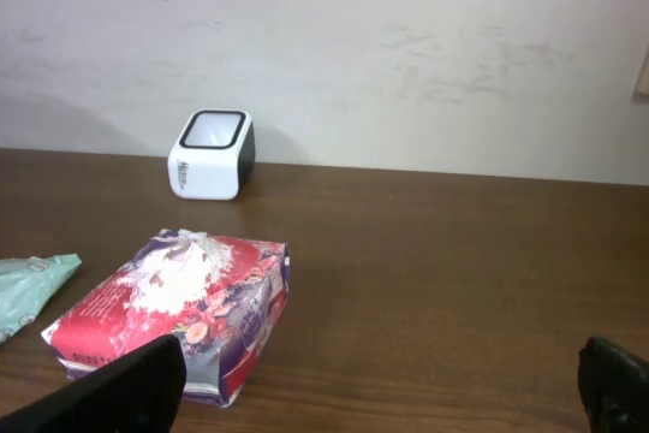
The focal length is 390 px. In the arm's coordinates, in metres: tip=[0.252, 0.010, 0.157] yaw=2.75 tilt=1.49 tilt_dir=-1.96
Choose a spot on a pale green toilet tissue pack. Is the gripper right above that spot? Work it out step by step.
Pale green toilet tissue pack: at (31, 277)
Going straight down, the gripper lands: below the picture
Gap right in the picture ≈ -0.290 m
Gap up in the picture ≈ 0.192 m
Picture right, in the arm's axes = (cos(yaw), sin(yaw)) = (cos(2.75), sin(2.75)) = (-0.924, 0.382)
Picture up, in the arm's axes = (-sin(yaw), cos(yaw)) = (-0.382, -0.924)
Move = gap right · picture right + gap up · picture up = -0.290 · (-0.924, 0.382) + 0.192 · (-0.382, -0.924) = (0.195, -0.288) m
New position = tip + move = (0.252, 0.010) + (0.195, -0.288) = (0.447, -0.278) m
Distance to move = √(0.195² + (-0.288)²) = 0.348 m
Lined up (within 0.02 m)? 0.348 ≥ 0.02, so no
